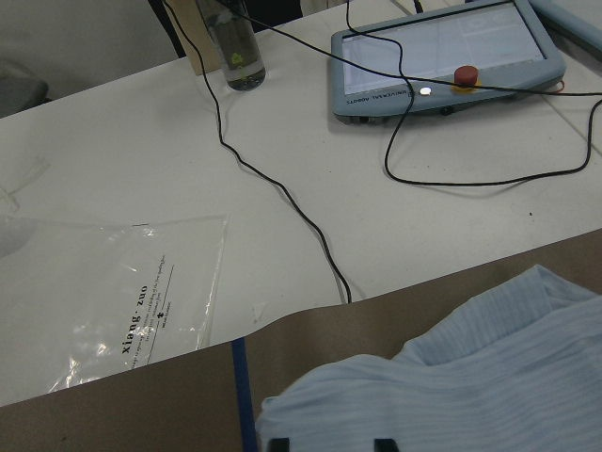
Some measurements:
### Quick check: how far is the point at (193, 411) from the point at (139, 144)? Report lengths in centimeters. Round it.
approx. 51 cm

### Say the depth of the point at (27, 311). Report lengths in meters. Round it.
approx. 0.51 m

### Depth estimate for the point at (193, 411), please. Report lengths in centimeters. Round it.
approx. 30 cm

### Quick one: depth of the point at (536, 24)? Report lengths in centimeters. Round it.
approx. 60 cm

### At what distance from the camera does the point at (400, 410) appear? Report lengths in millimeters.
approx. 254 mm

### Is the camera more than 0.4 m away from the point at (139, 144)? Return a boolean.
true

